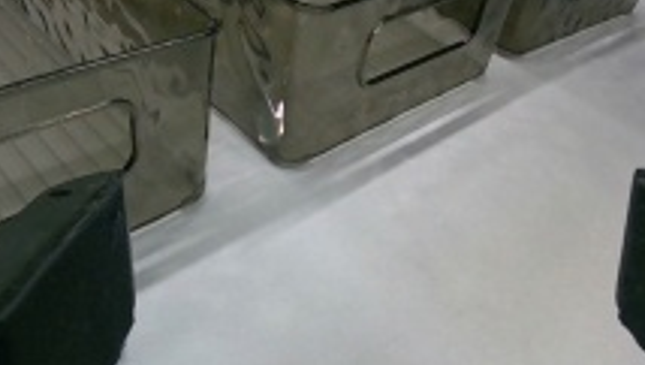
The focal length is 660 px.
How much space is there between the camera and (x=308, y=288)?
0.767 feet

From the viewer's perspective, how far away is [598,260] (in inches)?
10.46

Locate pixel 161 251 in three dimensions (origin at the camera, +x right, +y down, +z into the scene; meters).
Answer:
(-0.058, 0.025, 0.236)

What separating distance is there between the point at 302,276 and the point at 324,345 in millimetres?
29

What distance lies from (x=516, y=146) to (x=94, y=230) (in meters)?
0.264

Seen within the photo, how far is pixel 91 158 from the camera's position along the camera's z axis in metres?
0.263

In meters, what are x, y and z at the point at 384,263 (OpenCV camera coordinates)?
(0.023, 0.031, 0.248)

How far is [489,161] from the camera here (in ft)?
0.998

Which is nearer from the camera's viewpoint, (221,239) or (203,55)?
(203,55)

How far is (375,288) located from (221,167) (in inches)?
3.31

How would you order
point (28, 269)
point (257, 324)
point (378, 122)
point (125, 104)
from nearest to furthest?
point (28, 269), point (125, 104), point (257, 324), point (378, 122)

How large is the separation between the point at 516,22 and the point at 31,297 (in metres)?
0.345

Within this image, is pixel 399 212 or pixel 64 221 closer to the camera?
pixel 64 221

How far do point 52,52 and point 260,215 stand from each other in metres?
0.140

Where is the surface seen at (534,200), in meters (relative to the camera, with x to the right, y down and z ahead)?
(0.094, 0.008, 0.288)

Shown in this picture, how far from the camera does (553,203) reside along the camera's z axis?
0.947 ft

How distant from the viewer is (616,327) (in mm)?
241

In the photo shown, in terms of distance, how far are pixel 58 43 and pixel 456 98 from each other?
0.657ft

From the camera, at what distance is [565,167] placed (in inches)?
12.21

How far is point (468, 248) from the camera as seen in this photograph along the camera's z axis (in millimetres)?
260

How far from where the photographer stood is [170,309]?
21.9 centimetres

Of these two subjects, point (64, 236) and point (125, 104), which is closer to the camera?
point (64, 236)

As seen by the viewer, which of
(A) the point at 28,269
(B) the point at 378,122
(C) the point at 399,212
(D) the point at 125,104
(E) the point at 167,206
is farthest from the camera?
(B) the point at 378,122
